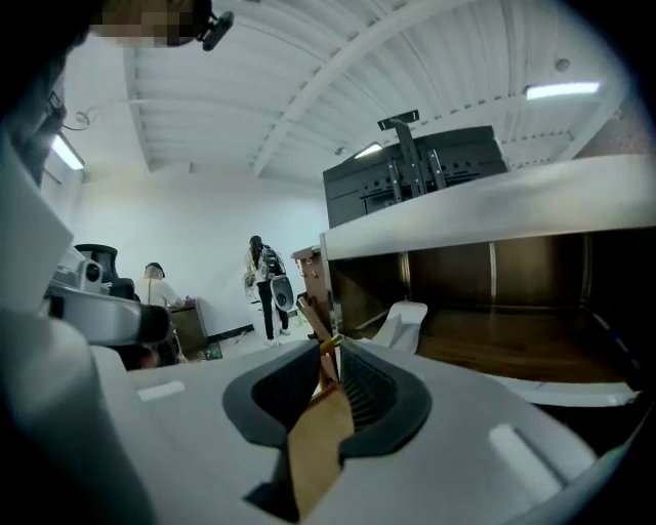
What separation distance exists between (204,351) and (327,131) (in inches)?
135.62

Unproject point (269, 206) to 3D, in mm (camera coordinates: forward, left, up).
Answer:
(2493, 1050, 972)

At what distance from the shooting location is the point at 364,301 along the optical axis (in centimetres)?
49.9

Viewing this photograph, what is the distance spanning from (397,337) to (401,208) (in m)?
0.29

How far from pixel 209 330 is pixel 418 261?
8.752ft

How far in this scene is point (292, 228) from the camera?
2743 millimetres

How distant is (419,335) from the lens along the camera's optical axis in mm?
354

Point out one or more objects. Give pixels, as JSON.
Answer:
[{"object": "dark shelf", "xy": [513, 345]}]

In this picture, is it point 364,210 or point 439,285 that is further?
point 364,210

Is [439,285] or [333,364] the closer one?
[333,364]

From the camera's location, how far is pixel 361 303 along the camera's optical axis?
49.1 centimetres

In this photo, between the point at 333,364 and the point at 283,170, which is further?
the point at 283,170

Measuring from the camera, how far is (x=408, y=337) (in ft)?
1.06

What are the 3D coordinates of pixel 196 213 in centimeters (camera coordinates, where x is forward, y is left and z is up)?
(180.7, 196.0, 72.1)

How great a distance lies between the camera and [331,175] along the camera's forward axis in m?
1.01

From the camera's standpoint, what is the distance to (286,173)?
8.812 feet

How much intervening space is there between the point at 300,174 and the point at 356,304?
3084mm

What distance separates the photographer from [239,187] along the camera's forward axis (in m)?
2.18
